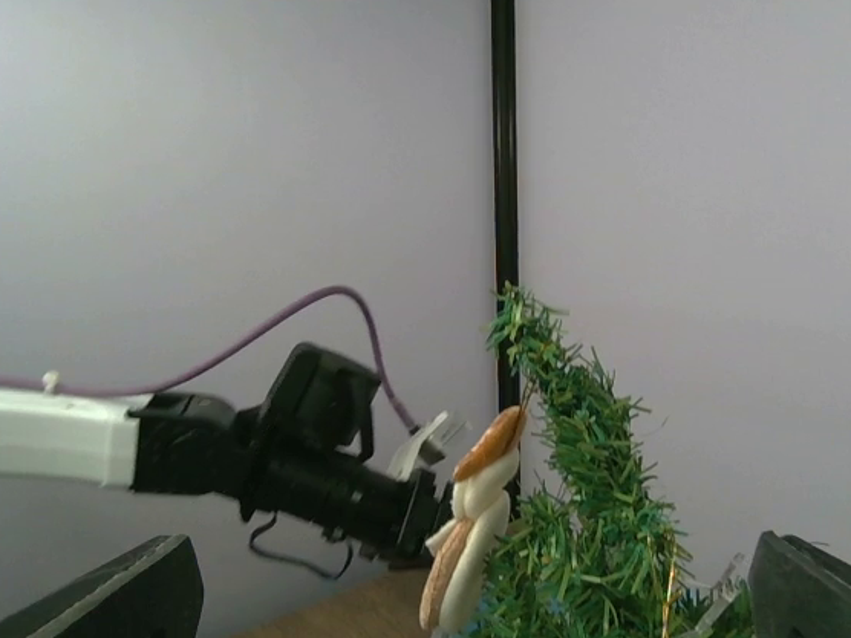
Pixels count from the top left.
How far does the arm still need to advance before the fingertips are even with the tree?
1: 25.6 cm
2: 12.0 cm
2
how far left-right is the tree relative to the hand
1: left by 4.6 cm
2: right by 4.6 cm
2
